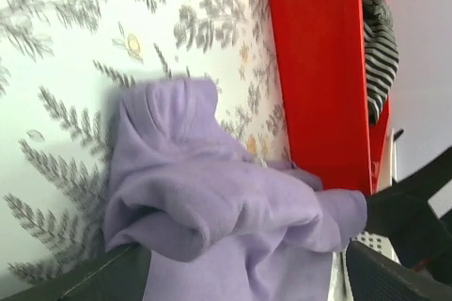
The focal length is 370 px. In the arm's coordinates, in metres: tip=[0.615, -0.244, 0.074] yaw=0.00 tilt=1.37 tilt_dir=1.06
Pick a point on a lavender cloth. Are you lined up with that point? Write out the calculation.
Lavender cloth: at (238, 260)
Where the gripper would land if it went straight down: (144, 247)
Error right in the picture ≈ 0.049 m
Error up in the picture ≈ -0.006 m
Picture right, in the arm's axes = (cos(yaw), sin(yaw)) = (cos(0.00), sin(0.00)) = (1.000, 0.000)
Picture up, in the arm's axes = (-sin(yaw), cos(yaw)) = (0.000, 1.000)
Move = error right * picture right + error up * picture up = 0.049 * (1.000, 0.000) + (-0.006) * (0.000, 1.000) = (0.049, -0.006) m
Target = tip + move = (0.615, -0.244) + (0.049, -0.006) = (0.664, -0.250) m
Distance to move = sqrt(0.049^2 + (-0.006)^2) = 0.049 m
Lined up (within 0.02 m)? 0.049 >= 0.02, so no
